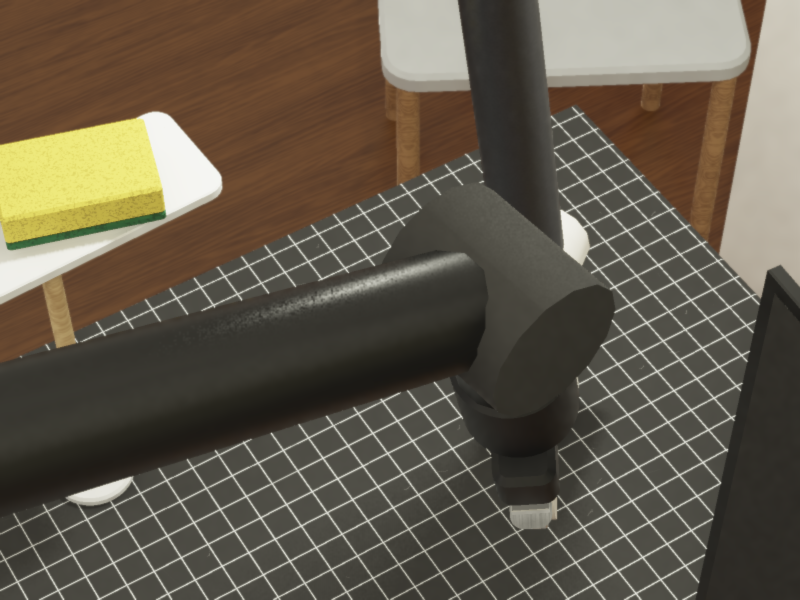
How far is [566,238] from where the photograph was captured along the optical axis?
1.289 meters

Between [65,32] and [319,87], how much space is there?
0.414 meters

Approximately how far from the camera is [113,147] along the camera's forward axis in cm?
117.9

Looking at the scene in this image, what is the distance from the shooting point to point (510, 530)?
1359mm

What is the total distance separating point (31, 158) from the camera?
1.174m

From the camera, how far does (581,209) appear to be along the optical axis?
155.0 cm

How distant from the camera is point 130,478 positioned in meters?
1.380

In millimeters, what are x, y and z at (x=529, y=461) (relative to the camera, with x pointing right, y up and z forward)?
(66, -82, 992)

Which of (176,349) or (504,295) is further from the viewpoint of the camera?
(504,295)

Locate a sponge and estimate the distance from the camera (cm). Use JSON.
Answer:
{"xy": [78, 184], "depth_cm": 116.0}

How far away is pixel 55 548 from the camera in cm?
135.1

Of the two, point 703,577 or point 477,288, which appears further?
point 703,577

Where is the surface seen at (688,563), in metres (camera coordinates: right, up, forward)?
(0.199, -0.182, 1.341)

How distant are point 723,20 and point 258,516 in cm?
119.1

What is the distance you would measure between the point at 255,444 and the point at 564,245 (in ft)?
0.925

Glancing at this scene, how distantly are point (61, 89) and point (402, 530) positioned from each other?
1713 mm

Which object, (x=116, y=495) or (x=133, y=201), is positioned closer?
(x=133, y=201)

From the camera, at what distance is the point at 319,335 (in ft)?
2.598
